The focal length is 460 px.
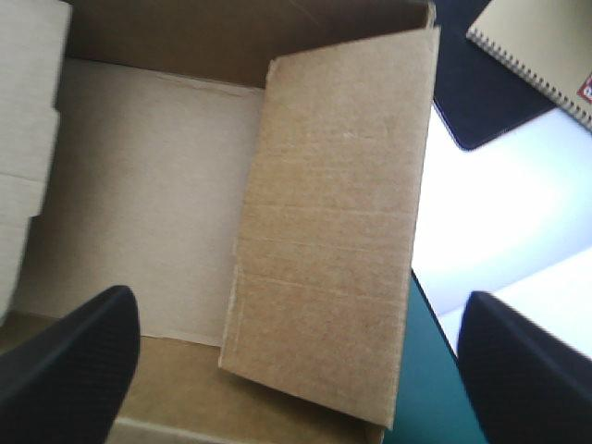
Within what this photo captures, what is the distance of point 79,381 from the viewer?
9.2cm

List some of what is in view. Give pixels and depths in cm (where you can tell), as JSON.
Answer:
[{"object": "tray floor", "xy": [147, 195]}, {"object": "dark sheet", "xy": [482, 103]}, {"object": "spiral notebook", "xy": [546, 55], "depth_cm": 43.4}]

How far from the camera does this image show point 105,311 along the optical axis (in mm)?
103

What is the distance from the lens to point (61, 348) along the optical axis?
0.087m

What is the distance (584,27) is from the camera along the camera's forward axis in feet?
1.428

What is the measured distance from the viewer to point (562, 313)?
1.139ft

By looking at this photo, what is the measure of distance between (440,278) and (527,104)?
19.9 cm

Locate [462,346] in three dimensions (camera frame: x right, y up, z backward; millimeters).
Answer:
(43, -38, -120)

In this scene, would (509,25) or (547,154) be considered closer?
(547,154)

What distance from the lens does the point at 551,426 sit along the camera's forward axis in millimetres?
82

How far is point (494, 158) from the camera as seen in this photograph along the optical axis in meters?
0.379

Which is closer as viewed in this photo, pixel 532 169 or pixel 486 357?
pixel 486 357

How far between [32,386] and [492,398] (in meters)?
0.093

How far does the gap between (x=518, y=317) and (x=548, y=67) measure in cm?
40.7

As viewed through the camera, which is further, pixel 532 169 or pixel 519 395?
pixel 532 169

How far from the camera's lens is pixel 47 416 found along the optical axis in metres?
0.080

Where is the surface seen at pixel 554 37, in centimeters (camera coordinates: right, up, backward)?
(24.5, 15.4, -43.6)

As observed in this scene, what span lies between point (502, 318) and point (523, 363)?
0.039ft
